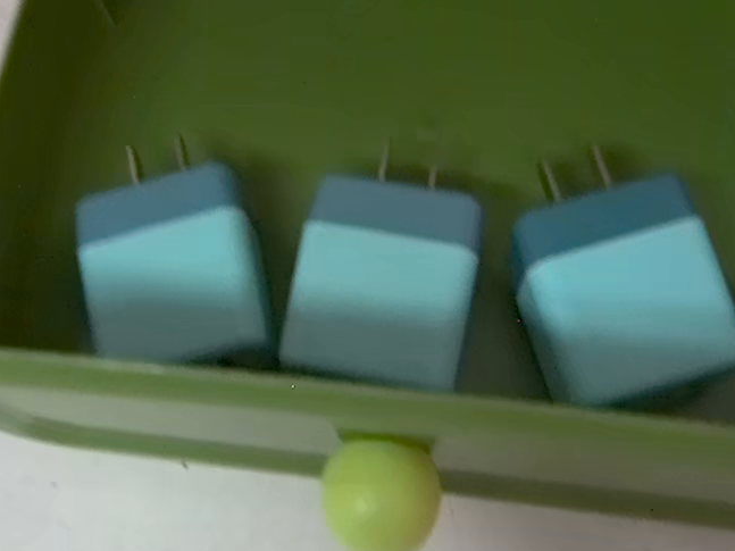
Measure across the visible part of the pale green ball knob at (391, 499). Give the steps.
Physical span: about 2.2 cm
Opposite edges: (323, 499), (440, 499)
Span in pixels = 440 - 323 = 117 px
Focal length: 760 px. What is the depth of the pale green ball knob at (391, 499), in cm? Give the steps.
Depth = focal length * physical span / span in pixels = 760 * 2.2 / 117 = 14.3 cm
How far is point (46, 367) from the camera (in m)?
0.13
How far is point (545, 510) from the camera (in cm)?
18.3
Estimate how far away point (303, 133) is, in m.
0.21
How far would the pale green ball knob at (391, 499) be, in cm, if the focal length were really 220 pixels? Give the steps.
Depth = focal length * physical span / span in pixels = 220 * 2.2 / 117 = 4.1 cm
